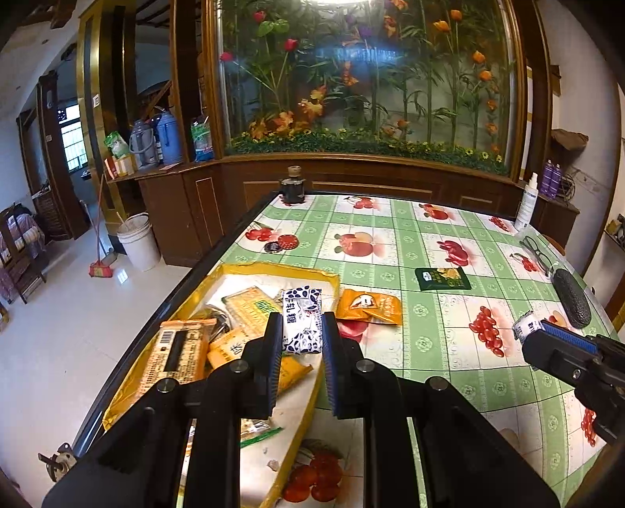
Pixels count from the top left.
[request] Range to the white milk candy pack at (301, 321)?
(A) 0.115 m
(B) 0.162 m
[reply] (A)
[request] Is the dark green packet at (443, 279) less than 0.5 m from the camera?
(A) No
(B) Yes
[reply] (B)
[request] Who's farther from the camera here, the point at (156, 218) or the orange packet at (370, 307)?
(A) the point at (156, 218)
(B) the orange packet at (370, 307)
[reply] (A)
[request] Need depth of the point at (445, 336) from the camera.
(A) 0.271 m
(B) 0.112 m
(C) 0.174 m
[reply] (A)
